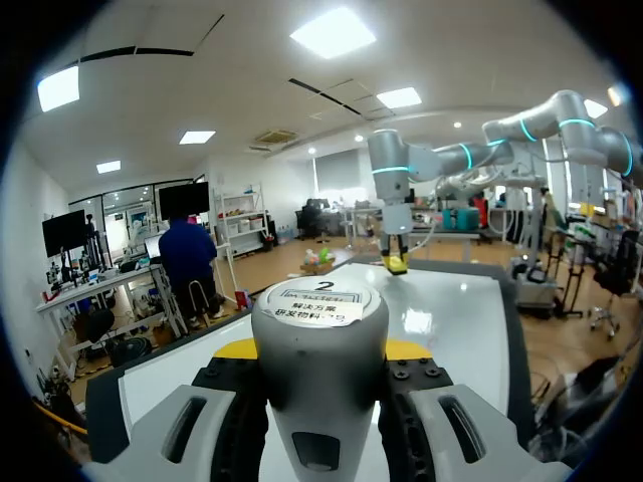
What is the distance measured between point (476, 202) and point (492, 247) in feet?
3.197

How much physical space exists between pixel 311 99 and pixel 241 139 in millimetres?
1943

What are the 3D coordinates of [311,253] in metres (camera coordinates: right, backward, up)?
(-0.208, -2.971, -0.069)

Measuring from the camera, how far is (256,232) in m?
5.099

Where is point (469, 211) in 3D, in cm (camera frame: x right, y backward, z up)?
(110.5, -136.3, 28.9)

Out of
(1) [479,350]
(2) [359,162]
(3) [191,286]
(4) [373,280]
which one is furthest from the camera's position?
(2) [359,162]

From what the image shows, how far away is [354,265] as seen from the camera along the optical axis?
0.861 m

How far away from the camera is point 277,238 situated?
5.601 m

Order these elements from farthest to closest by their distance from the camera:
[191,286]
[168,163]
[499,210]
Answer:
1. [168,163]
2. [499,210]
3. [191,286]

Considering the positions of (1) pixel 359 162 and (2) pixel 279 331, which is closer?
(2) pixel 279 331

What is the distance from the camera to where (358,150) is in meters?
5.223

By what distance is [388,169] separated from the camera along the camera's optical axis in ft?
1.642

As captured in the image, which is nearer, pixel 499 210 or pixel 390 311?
pixel 390 311

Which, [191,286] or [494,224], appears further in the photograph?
[494,224]

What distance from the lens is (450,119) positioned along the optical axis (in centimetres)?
304.2

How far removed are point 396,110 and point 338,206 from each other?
122.76 inches

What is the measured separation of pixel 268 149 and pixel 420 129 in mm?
3624

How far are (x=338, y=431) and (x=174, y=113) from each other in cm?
347.3

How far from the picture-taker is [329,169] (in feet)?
18.803

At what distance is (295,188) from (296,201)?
1.261 feet

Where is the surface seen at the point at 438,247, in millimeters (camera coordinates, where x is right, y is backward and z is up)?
(2068, -3565, 21)

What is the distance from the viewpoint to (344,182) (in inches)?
221.95

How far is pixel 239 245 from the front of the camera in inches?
188.88
